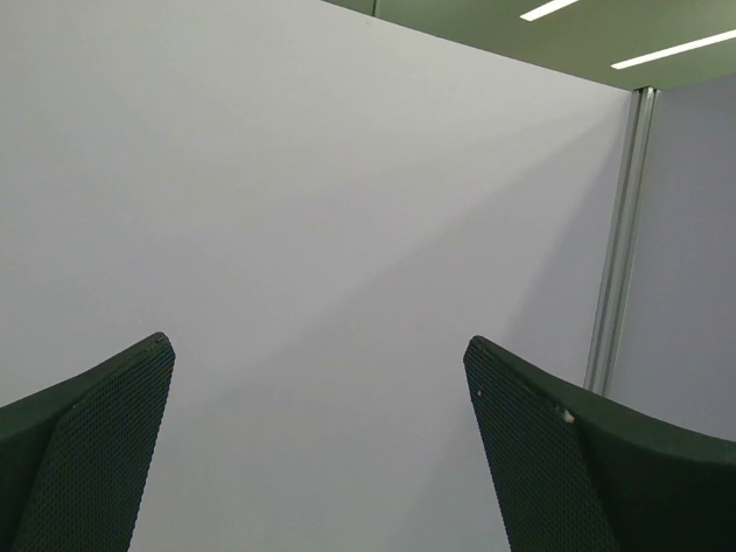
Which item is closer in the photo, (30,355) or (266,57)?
(30,355)

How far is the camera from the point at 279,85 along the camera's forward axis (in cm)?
60.3

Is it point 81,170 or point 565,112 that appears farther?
point 565,112

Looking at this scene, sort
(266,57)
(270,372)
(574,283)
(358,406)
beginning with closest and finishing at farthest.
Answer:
(266,57)
(270,372)
(358,406)
(574,283)

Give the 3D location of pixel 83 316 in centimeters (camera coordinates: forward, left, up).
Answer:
(52.9, 31.5, -4.5)

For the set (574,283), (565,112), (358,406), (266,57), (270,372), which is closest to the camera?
(266,57)

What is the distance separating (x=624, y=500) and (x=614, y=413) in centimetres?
2.0

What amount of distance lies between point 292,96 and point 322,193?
0.406 feet

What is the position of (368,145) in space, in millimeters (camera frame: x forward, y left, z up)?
(667, 1, 173)

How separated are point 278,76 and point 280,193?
14.0 cm

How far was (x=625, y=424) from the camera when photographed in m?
0.087

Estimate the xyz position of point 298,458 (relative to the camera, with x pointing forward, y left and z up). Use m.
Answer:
(0.673, 0.096, -0.248)

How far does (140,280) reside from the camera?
1.815 feet

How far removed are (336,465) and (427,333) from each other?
229mm

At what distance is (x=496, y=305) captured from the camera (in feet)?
2.635

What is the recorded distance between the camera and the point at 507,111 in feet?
2.514

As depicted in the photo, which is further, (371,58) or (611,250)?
(611,250)

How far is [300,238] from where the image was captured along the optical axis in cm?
63.8

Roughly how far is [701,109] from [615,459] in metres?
0.921

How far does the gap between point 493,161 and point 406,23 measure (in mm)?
256

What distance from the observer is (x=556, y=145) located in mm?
819

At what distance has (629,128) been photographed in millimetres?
887

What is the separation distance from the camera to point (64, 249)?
0.513 metres
